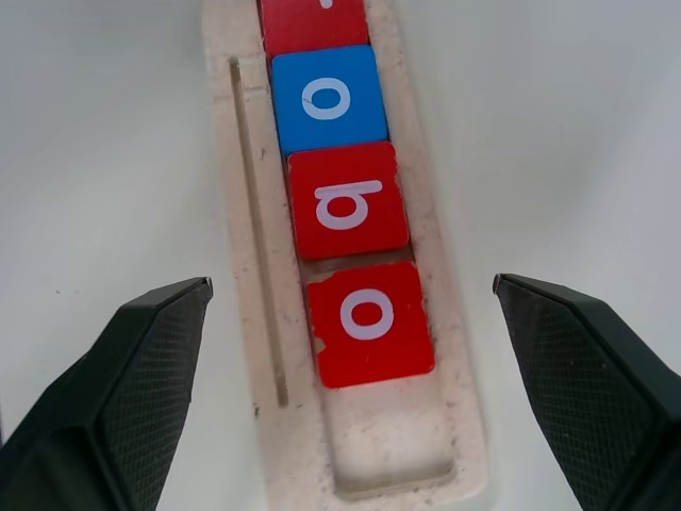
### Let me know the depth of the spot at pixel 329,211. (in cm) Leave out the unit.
11.9

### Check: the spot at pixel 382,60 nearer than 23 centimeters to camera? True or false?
True

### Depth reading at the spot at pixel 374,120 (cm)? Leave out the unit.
12.5

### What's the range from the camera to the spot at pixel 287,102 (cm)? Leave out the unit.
12.8

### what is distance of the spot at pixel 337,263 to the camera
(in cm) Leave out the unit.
11.9

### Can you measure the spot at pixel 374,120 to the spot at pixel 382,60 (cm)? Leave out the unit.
2.3

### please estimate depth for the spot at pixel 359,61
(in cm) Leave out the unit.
12.9

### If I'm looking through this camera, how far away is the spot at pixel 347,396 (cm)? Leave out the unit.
11.4

